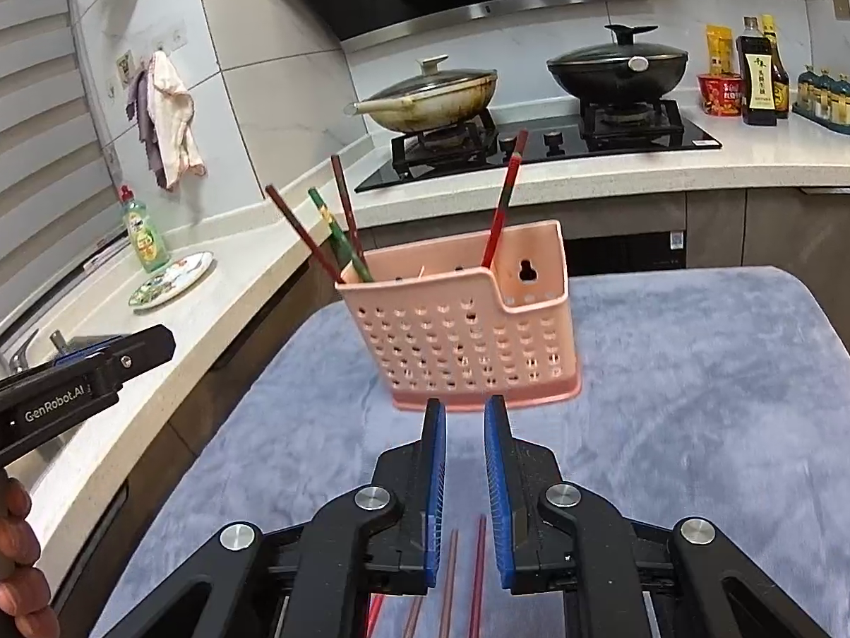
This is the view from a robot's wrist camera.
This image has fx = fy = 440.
Putting the green dish-soap bottle located at (147, 242) and the stove located at (465, 147) in a lunchbox without changing their sideways order in the image, on which side does the stove located at (465, 147) end up: right or left?
=> right
Which direction word would guide someone correctly about where the green dish-soap bottle located at (147, 242) is relative to the stove located at (465, 147), right or left?
=> left
If a portrait-mode effect kept the foreground crisp and blurred the background, which of the green dish-soap bottle located at (147, 242) or the dark red chopstick located at (477, 583) would end up blurrier?
=> the green dish-soap bottle
If the dark red chopstick located at (477, 583) were put where the green dish-soap bottle located at (147, 242) is and the green dish-soap bottle located at (147, 242) where the dark red chopstick located at (477, 583) is, would the green dish-soap bottle located at (147, 242) be moving toward the camera?
=> yes
Scanning the photo bottom row first and moving up, which gets encountered later, the stove located at (465, 147) or the dark red chopstick located at (477, 583)?
=> the stove
